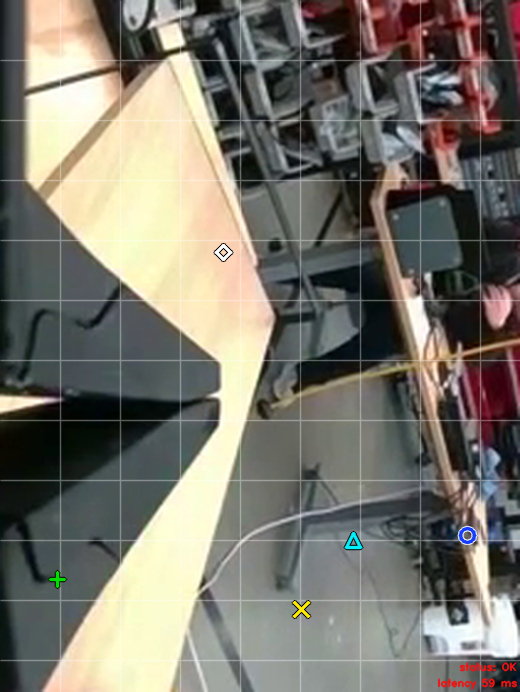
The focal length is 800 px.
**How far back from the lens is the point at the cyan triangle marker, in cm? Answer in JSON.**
{"value_cm": 421}

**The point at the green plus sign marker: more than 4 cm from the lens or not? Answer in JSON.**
{"value": true}

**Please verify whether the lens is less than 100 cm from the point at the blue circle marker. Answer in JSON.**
{"value": false}

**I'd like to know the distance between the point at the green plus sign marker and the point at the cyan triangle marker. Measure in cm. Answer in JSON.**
{"value_cm": 429}

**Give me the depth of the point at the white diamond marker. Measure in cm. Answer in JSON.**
{"value_cm": 50}

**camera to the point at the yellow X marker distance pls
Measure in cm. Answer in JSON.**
{"value_cm": 333}

